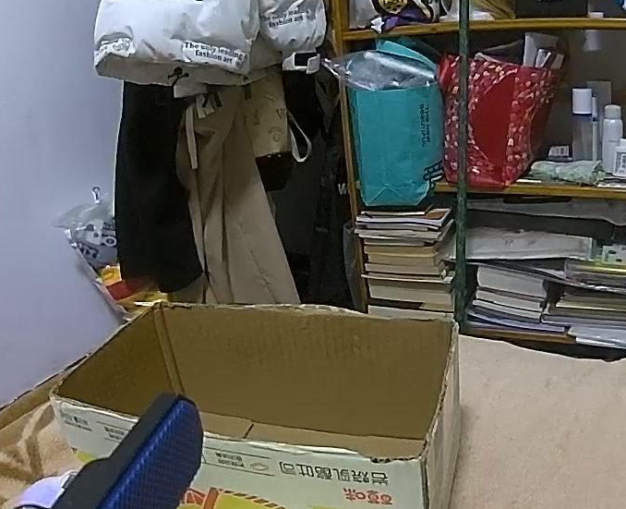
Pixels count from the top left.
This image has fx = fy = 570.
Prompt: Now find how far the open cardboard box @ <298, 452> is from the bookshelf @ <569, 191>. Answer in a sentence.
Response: From the bookshelf @ <569, 191> to the open cardboard box @ <298, 452> it is 91.5 cm.

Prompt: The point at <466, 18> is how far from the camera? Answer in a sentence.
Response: The distance between the camera and the point at <466, 18> comes out to 97.4 cm.

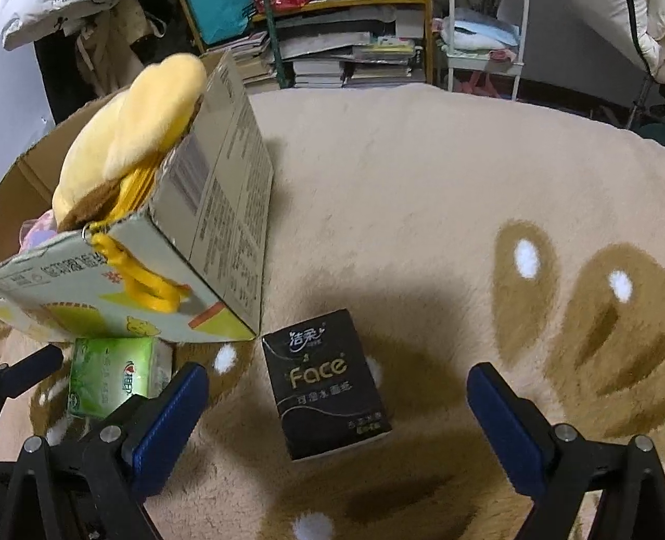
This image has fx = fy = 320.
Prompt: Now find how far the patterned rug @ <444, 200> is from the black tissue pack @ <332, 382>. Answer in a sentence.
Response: From the black tissue pack @ <332, 382> to the patterned rug @ <444, 200> it is 14.6 cm.

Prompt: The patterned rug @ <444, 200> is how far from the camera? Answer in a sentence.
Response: The distance between the camera and the patterned rug @ <444, 200> comes out to 21.2 cm.

